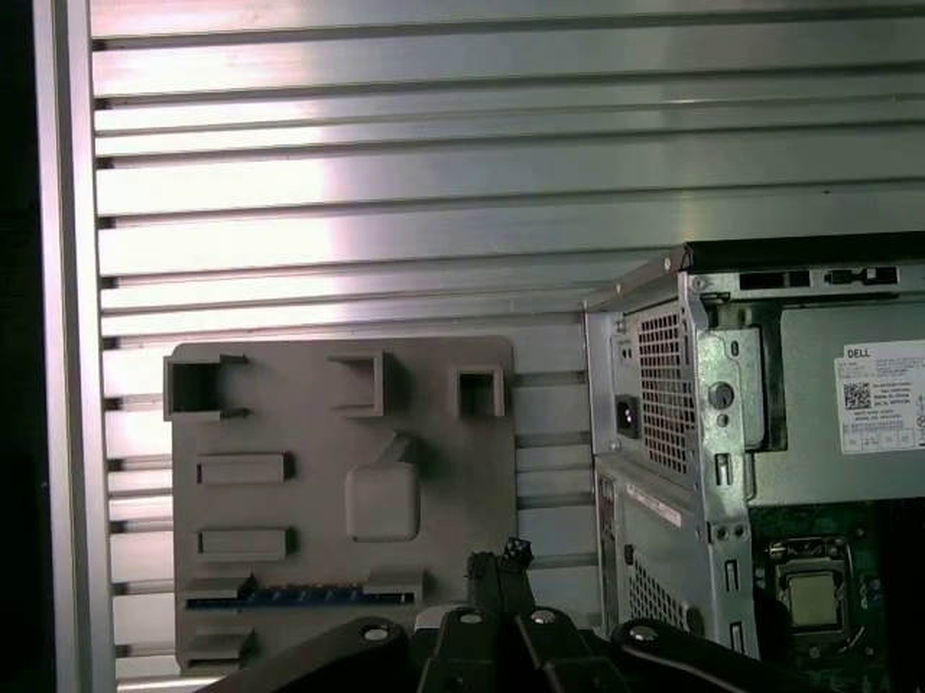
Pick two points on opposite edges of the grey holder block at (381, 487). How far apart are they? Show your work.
True size ≈ 2.9 cm
Opposite edges: (346, 487), (418, 487)
Size in pixels = 418 − 346 = 72 px
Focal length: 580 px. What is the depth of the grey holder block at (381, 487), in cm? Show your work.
Depth = focal length × true size ÷ size in pixels = 580 × 2.9 ÷ 72 = 23.4 cm
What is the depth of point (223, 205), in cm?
37.5
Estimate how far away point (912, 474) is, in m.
0.22
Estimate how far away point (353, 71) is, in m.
0.38
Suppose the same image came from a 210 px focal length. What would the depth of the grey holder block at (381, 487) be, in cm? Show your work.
Depth = focal length × true size ÷ size in pixels = 210 × 2.9 ÷ 72 = 8.5 cm
